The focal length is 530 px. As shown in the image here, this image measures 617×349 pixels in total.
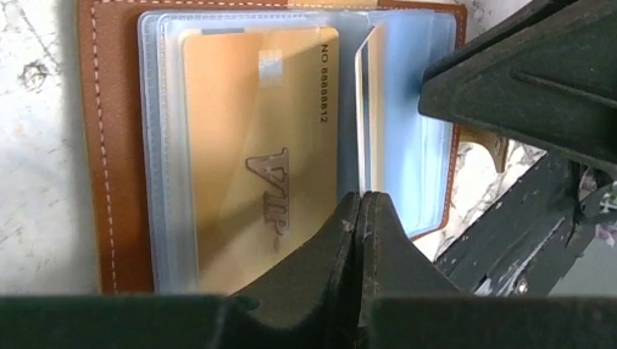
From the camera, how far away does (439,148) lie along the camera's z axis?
219 millimetres

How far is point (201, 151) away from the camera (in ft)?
0.469

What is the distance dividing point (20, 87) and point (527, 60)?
5.76 inches

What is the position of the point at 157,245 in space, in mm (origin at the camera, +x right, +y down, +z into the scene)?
(-38, 18, 145)

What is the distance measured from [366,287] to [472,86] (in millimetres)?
120

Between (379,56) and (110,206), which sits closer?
(110,206)

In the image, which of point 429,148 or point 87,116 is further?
point 429,148

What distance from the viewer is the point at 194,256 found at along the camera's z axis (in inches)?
5.97

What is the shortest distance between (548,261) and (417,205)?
20.0 centimetres

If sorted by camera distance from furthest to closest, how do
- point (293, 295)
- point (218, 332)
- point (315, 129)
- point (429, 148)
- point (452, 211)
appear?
point (452, 211), point (429, 148), point (315, 129), point (293, 295), point (218, 332)

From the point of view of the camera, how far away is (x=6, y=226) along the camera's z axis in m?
0.130

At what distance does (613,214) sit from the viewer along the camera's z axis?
0.387m

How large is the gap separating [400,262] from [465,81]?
109mm

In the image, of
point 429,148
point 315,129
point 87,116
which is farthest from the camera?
point 429,148

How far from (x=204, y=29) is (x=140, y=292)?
7.1 cm

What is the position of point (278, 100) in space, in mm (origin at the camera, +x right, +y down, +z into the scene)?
(-8, -21, 154)

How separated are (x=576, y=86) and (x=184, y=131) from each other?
0.128 metres

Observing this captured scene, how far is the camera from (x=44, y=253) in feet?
0.449

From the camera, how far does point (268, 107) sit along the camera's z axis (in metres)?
0.153

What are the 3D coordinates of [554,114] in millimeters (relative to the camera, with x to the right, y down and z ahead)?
(88, -21, 178)

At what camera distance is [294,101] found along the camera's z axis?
0.158 meters

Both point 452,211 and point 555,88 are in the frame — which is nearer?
point 555,88

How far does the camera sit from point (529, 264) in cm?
34.1
